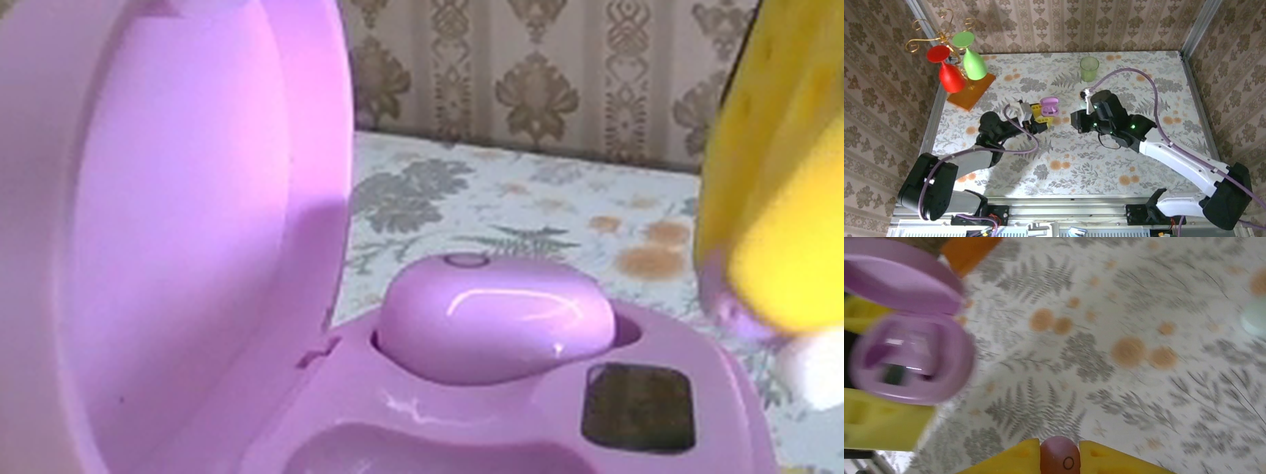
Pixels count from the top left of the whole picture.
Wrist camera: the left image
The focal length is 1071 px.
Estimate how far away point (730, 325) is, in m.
0.157
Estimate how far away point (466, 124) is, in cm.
85.6
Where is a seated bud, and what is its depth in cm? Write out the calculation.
Pixel: (496, 310)
Endpoints: (377, 321), (614, 321)
Apparent size = 614 - 377 = 237 px
True size: about 2.1 cm
Distance = focal length * true size / apparent size = 1071 * 2.1 / 237 = 9.5 cm
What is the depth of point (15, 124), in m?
0.066
